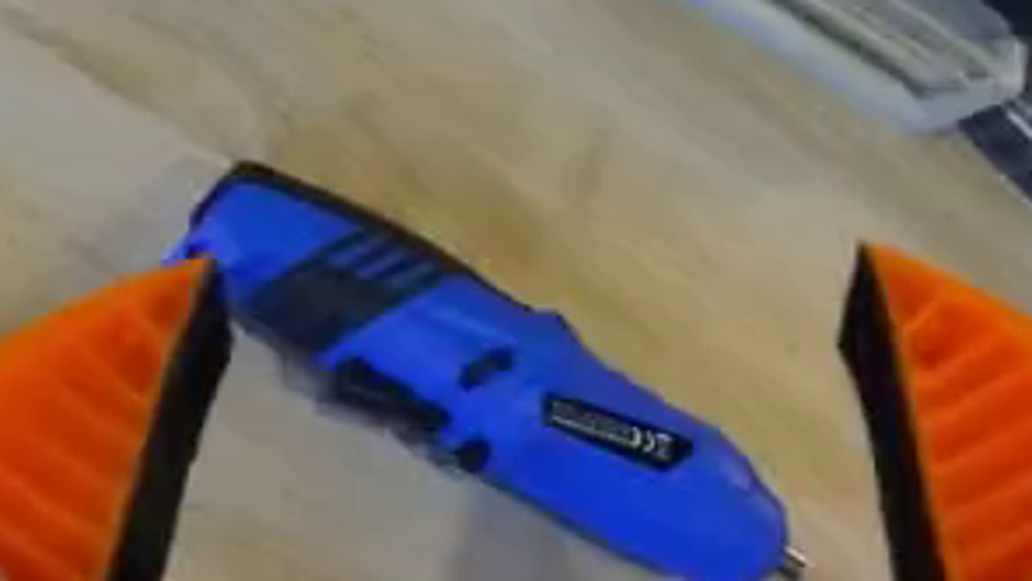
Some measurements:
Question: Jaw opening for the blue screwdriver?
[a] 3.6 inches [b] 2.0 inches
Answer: b

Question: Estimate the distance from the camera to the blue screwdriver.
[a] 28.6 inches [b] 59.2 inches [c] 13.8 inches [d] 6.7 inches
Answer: c

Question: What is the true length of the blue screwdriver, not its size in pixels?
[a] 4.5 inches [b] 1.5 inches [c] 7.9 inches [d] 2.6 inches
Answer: c

